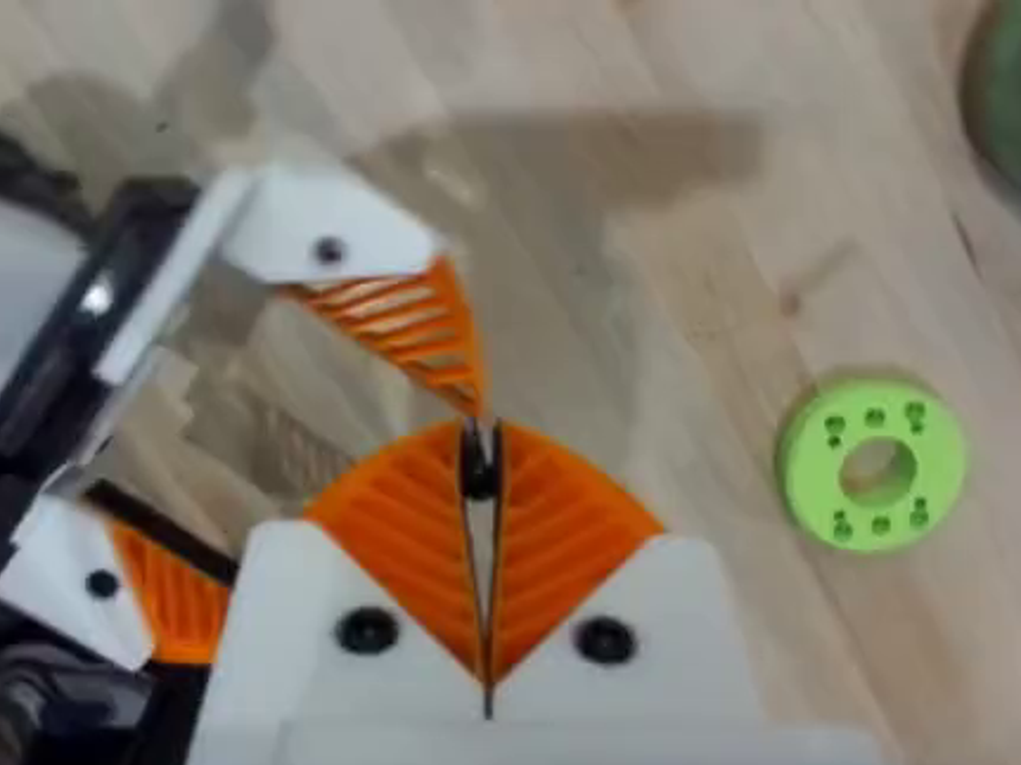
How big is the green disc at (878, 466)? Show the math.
True size ~ 9.0 cm
Edge pixels: (780, 466), (965, 466)
Size in the image = 965 - 780 = 185 px
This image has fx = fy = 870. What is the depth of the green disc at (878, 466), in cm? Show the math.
Distance = focal length * true size / size in the image = 870 * 9.0 / 185 = 42.3 cm
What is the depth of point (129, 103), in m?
0.401
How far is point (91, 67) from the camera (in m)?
0.396
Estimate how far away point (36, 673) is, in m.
1.346
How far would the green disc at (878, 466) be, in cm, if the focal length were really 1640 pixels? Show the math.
Distance = focal length * true size / size in the image = 1640 * 9.0 / 185 = 79.8 cm
